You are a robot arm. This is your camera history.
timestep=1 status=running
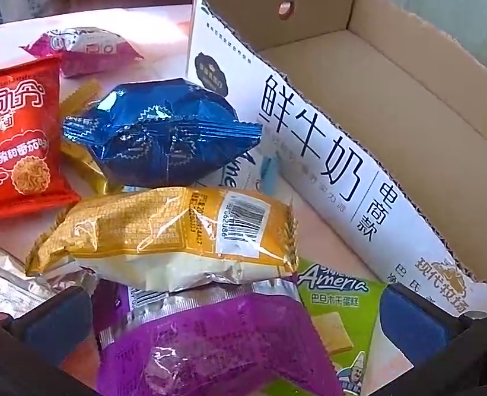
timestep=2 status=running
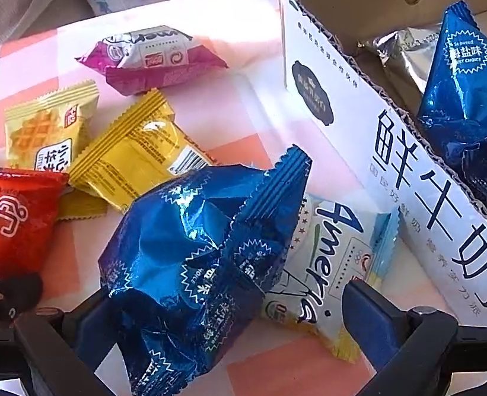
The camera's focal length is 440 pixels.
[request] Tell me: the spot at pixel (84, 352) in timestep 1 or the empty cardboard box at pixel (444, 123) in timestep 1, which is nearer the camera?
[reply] The spot at pixel (84, 352) in timestep 1
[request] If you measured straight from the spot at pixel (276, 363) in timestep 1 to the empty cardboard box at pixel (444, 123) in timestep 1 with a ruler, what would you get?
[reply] Approx. 10.8 inches
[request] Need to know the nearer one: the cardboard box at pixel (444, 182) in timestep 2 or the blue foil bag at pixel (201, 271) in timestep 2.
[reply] The blue foil bag
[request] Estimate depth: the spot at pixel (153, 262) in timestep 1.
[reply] Approx. 7.6 inches
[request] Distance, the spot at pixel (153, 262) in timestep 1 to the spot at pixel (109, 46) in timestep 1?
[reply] Approx. 7.4 inches
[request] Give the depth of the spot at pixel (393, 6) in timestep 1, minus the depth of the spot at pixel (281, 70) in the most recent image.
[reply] 4.0 inches
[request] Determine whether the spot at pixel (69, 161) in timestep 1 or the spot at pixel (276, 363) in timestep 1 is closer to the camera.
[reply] The spot at pixel (276, 363) in timestep 1
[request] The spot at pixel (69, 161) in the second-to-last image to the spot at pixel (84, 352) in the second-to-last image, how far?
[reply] Approx. 4.5 inches
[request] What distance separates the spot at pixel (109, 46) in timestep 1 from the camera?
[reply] Approx. 11.9 inches
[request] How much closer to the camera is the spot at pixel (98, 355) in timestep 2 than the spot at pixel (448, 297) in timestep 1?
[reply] 4.2 inches
